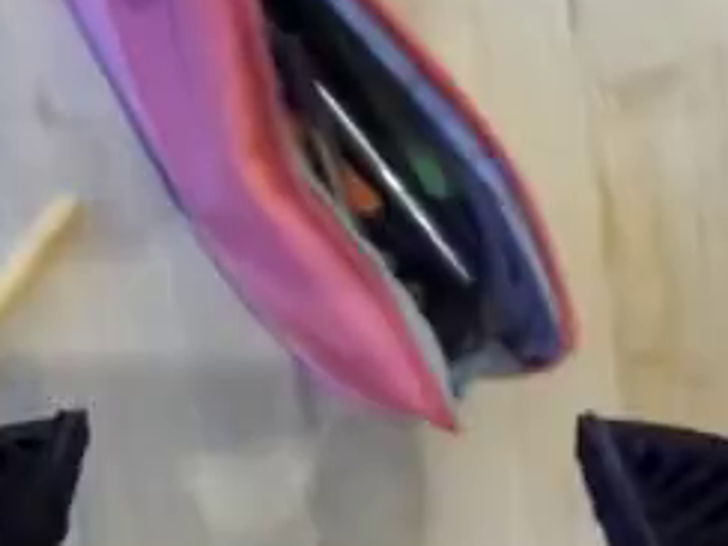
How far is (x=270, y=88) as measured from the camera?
332 millimetres

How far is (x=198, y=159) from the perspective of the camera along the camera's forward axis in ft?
1.15

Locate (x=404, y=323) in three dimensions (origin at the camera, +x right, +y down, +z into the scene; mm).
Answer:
(12, 16, 346)

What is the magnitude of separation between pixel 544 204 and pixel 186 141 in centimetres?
16.1

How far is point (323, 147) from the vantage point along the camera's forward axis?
1.249 ft

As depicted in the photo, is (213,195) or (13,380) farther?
(13,380)

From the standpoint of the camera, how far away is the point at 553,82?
447 mm

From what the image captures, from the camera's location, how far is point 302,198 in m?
0.34

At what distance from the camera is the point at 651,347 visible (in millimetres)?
463

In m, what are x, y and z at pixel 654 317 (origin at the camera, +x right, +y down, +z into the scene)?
(0.122, 0.019, 0.463)

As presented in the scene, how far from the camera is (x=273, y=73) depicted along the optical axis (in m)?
0.33

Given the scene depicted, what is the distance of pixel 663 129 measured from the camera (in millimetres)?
462

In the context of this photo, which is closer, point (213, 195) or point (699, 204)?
point (213, 195)

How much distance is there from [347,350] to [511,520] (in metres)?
0.14

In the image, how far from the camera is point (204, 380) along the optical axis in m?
0.41

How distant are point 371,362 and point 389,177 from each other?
0.255ft

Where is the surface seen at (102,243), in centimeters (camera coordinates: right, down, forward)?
(-9.6, -1.1, 39.7)

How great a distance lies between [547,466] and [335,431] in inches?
3.66

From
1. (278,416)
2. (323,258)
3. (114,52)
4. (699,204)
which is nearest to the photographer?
(323,258)

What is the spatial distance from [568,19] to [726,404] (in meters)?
0.18

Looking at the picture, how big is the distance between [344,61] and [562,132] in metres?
0.13

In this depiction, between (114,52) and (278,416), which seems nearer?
(114,52)

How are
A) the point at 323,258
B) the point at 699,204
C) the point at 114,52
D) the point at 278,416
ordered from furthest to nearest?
1. the point at 699,204
2. the point at 278,416
3. the point at 114,52
4. the point at 323,258
